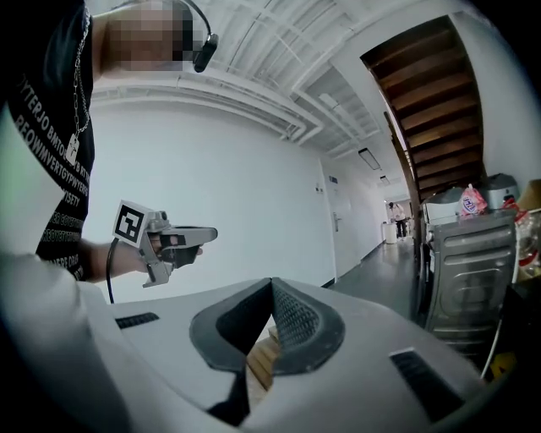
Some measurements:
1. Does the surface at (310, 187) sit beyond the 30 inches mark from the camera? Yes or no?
Yes.
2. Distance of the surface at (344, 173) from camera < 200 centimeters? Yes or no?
No.
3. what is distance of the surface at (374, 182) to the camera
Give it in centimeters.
401 centimeters.
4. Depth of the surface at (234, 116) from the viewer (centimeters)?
132 centimeters.
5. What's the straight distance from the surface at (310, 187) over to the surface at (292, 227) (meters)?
0.73 meters.
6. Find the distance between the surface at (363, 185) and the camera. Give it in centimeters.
336 centimeters.
